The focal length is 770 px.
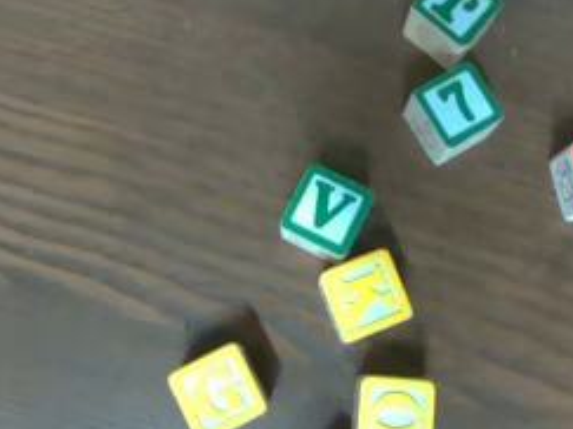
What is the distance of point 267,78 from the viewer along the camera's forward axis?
13.96 inches

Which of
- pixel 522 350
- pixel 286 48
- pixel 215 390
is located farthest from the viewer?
pixel 286 48

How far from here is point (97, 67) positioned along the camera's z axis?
0.356m

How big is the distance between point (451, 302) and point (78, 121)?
0.185 m

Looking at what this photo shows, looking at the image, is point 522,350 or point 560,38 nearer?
point 522,350

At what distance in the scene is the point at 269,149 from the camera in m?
0.349

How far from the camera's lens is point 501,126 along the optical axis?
350 mm

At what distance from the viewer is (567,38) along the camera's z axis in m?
0.358

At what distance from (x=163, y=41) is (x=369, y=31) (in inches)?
3.75

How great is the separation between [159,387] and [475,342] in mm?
138

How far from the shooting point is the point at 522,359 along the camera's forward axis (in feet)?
1.088

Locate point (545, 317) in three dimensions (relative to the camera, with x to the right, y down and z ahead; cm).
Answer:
(11.6, 4.6, 33.5)

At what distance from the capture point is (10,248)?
34.2cm

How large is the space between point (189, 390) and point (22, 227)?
0.354 ft

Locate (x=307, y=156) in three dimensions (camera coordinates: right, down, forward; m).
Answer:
(0.010, -0.026, 0.348)

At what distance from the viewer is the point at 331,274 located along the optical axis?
1.011 feet

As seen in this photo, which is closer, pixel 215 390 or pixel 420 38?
pixel 215 390

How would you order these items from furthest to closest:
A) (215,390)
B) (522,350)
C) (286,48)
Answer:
(286,48), (522,350), (215,390)

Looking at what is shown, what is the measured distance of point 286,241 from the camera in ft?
1.120

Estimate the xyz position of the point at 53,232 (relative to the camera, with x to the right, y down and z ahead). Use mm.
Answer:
(-101, 8, 343)

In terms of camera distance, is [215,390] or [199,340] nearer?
[215,390]

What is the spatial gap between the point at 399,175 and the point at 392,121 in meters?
0.026
